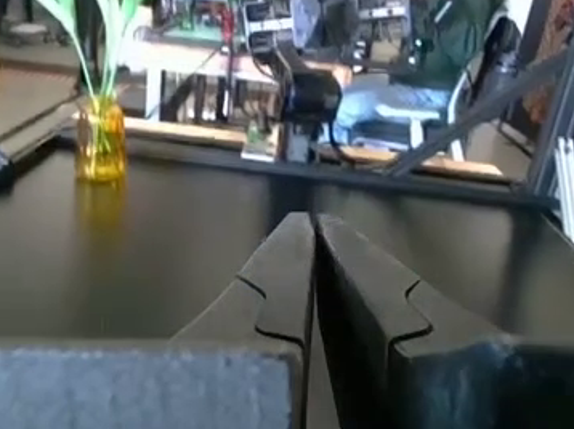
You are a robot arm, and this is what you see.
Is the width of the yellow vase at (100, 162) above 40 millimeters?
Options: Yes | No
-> Yes
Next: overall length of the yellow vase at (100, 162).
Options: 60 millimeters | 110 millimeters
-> 110 millimeters
